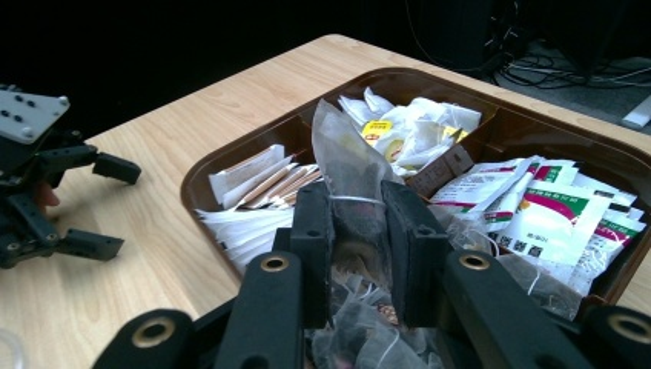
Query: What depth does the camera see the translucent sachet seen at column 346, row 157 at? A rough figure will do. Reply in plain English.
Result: 10 cm.
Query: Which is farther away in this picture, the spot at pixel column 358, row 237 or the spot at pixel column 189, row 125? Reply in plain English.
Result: That would be the spot at pixel column 189, row 125.
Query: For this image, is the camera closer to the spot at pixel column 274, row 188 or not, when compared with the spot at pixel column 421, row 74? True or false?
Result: True.
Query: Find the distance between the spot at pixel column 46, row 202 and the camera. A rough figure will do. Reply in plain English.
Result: About 29 cm.
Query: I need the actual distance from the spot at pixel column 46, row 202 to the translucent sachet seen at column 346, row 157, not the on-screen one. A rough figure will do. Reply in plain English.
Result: Straight line: 31 cm.
